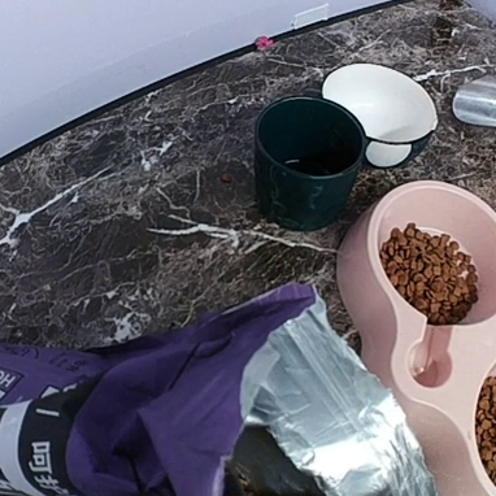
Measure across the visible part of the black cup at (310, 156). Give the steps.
True size: about 11.3 cm
Opposite edges: (308, 230), (313, 98)
Size in the image = sqrt((313 - 308)^2 + (230 - 98)^2) = 132 px
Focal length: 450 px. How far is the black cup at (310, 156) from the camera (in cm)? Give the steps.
Depth = focal length * true size / size in the image = 450 * 11.3 / 132 = 38.5 cm
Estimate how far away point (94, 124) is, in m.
0.470
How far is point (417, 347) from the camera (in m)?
0.281
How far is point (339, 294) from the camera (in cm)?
35.3
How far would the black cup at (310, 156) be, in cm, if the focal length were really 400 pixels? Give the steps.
Depth = focal length * true size / size in the image = 400 * 11.3 / 132 = 34.2 cm
